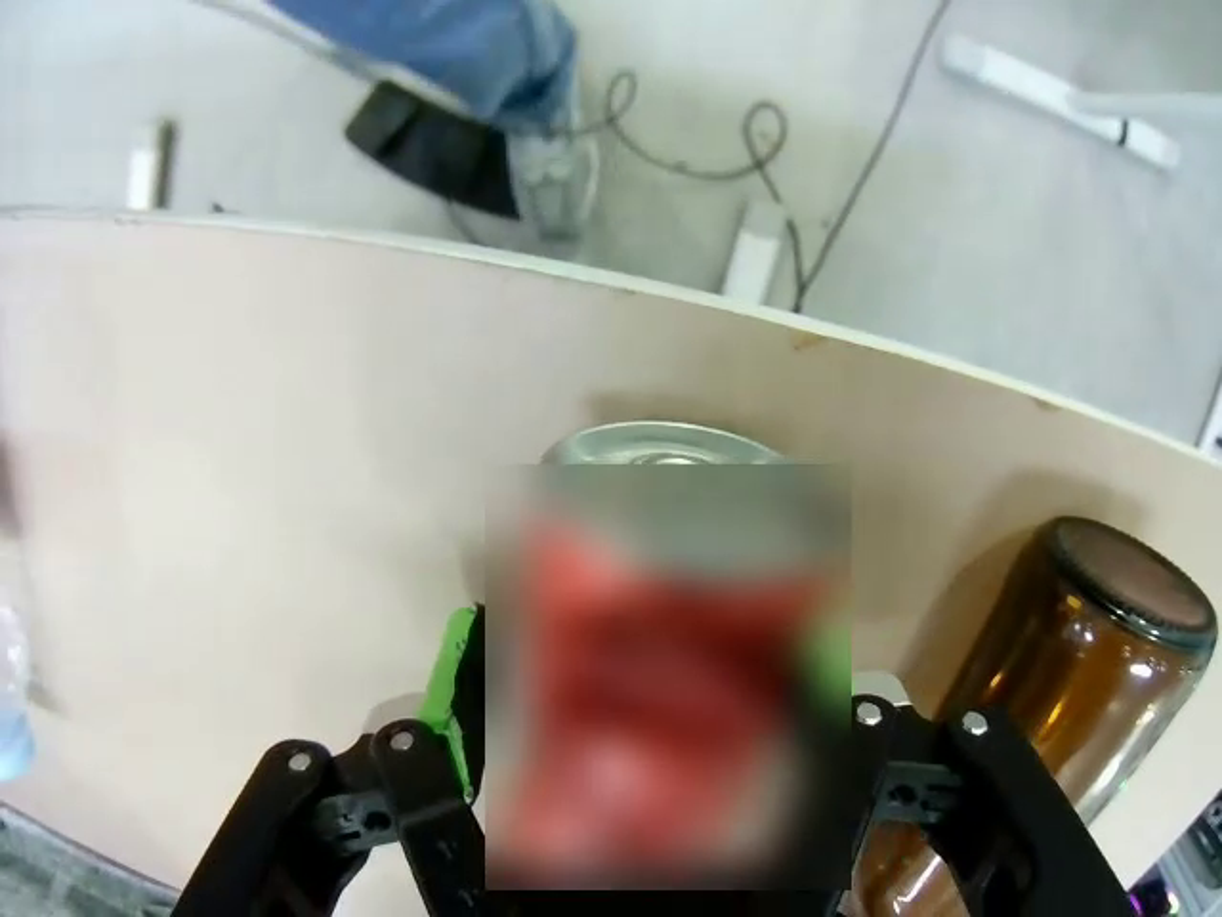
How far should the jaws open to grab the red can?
4.1 centimeters
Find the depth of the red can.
13.3 centimeters
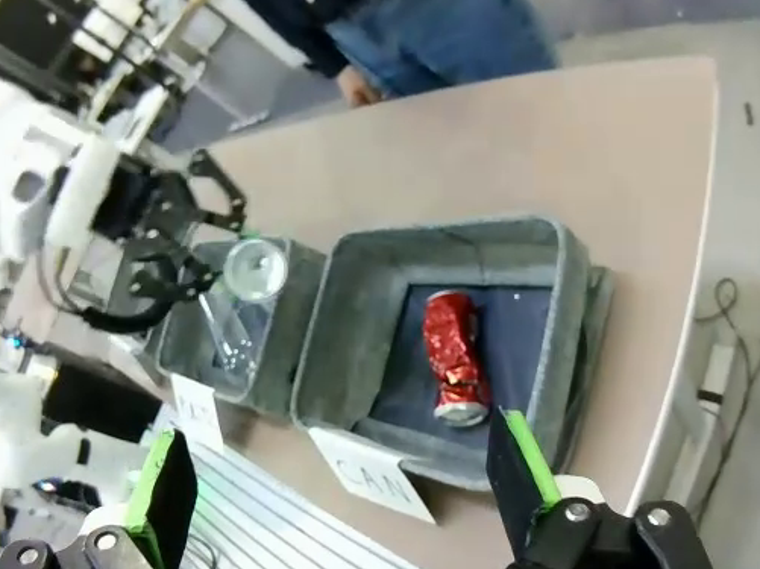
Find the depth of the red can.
50.2 centimeters
